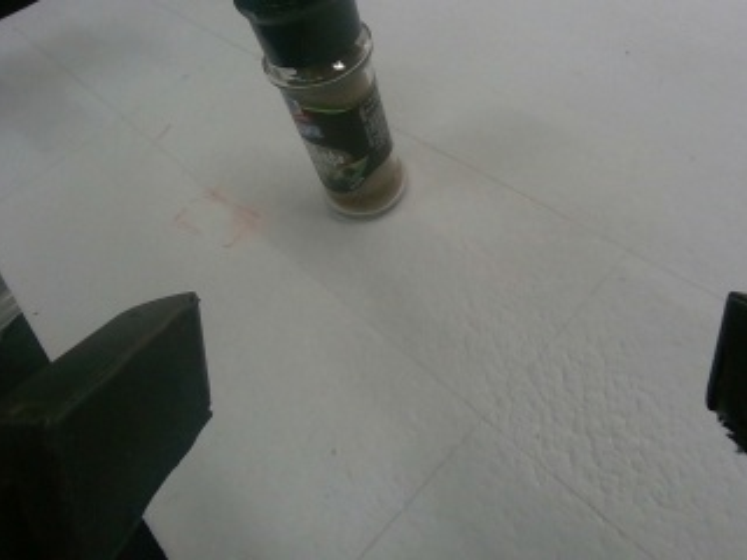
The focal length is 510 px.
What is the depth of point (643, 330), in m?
0.187
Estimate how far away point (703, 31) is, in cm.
27.5
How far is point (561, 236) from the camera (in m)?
0.217
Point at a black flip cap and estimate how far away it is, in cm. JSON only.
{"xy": [306, 29], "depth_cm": 16.5}
